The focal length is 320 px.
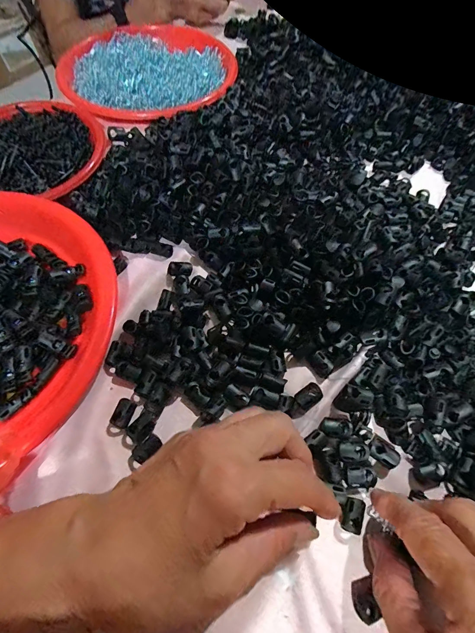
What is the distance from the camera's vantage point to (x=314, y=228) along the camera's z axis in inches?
11.12

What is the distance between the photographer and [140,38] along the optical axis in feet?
1.425

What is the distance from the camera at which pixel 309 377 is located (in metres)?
0.249

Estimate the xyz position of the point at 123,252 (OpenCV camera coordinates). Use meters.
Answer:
(-0.108, -0.061, 0.300)

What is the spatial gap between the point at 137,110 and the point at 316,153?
0.706 ft

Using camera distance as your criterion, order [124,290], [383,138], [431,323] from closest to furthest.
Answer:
[431,323] < [124,290] < [383,138]

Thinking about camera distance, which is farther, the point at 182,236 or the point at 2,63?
the point at 2,63

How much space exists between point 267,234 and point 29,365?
0.220 m

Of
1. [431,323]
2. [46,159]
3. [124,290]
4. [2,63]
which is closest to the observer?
[431,323]

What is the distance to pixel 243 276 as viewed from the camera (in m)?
0.278

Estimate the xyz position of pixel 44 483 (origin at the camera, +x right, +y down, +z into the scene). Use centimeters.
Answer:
(-12.5, 10.9, 20.6)

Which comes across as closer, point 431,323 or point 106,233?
point 431,323

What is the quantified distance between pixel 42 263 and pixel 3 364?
9.0 centimetres

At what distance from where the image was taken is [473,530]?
157 millimetres

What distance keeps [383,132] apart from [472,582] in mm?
398

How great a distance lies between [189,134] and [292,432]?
0.945 ft

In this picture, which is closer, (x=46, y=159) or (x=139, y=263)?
(x=139, y=263)

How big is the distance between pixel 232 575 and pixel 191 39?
593 mm

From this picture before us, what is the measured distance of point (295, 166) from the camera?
32.6 cm

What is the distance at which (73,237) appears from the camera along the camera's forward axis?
0.947 ft

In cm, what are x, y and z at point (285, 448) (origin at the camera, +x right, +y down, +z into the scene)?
(2.8, 7.7, 18.4)

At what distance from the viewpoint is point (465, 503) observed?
0.563 feet

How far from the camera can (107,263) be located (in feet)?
0.885
